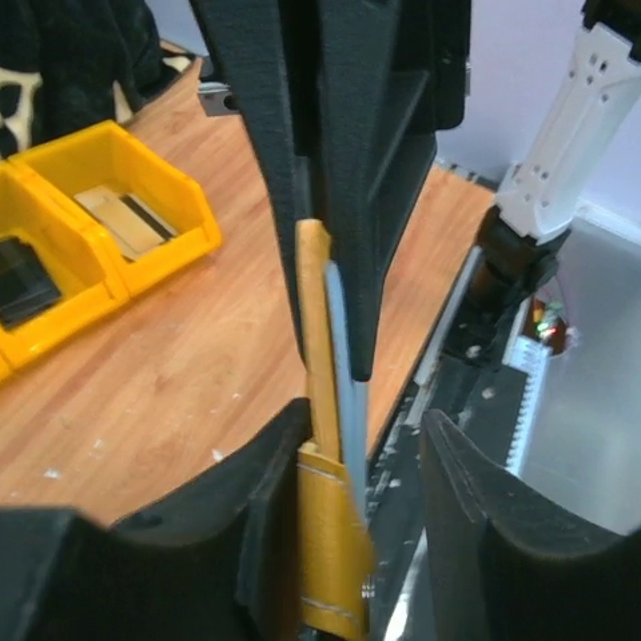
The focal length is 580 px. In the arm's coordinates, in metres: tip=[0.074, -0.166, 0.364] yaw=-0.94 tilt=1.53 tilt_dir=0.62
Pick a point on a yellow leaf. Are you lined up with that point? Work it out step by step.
Yellow leaf: pixel (319, 334)
Going straight down, the gripper lands at: (361, 398)
Offset right in the picture ≈ -0.014 m
Offset up in the picture ≈ -0.008 m, ignoring height (the point only appears above the landing spot because of the viewpoint)
Picture right, in the arm's axes = (cos(yaw), sin(yaw)) = (cos(-0.94), sin(-0.94)) = (0.590, -0.808)
Picture up, in the arm's axes = (-sin(yaw), cos(yaw)) = (0.808, 0.590)
Move = offset right × picture right + offset up × picture up = -0.014 × (0.590, -0.808) + (-0.008) × (0.808, 0.590) = (-0.015, 0.007) m
Goal = tip + move = (0.074, -0.166) + (-0.015, 0.007) = (0.059, -0.159) m
Distance to move = √((-0.015)² + 0.007²) = 0.017 m
Lined up (within 0.02 m)? 0.017 < 0.02, so yes
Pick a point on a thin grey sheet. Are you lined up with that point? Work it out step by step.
Thin grey sheet: pixel (350, 401)
Going straight down, the gripper lands at: (361, 398)
Offset right in the picture ≈ -0.007 m
Offset up in the picture ≈ -0.017 m
Picture right, in the arm's axes = (cos(yaw), sin(yaw)) = (cos(-0.94), sin(-0.94)) = (0.590, -0.808)
Picture up, in the arm's axes = (-sin(yaw), cos(yaw)) = (0.808, 0.590)
Move = offset right × picture right + offset up × picture up = -0.007 × (0.590, -0.808) + (-0.017) × (0.808, 0.590) = (-0.018, -0.004) m
Goal = tip + move = (0.074, -0.166) + (-0.018, -0.004) = (0.056, -0.170) m
Distance to move = √((-0.018)² + (-0.004)²) = 0.018 m
Lined up (within 0.02 m)? 0.018 < 0.02, so yes
